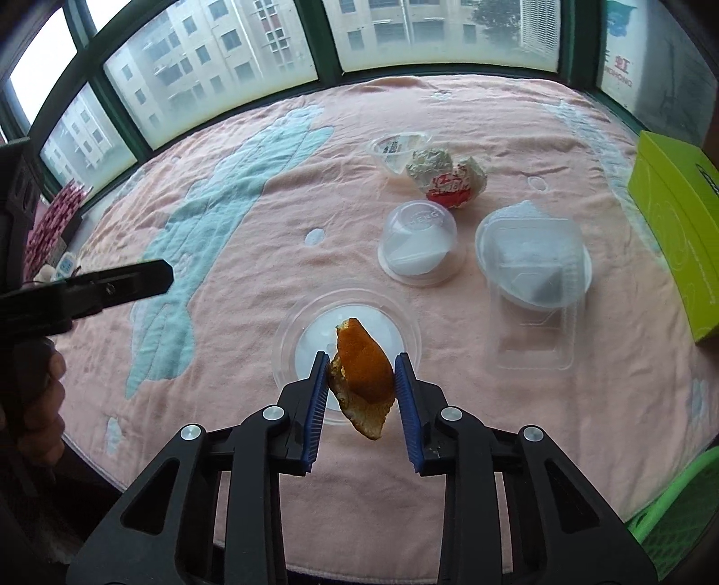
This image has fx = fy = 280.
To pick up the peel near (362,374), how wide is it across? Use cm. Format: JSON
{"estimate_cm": 2.8}
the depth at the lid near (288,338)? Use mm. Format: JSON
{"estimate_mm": 195}
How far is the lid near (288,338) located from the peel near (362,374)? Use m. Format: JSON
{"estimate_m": 0.098}
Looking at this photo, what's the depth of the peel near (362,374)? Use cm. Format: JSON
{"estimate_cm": 11.3}
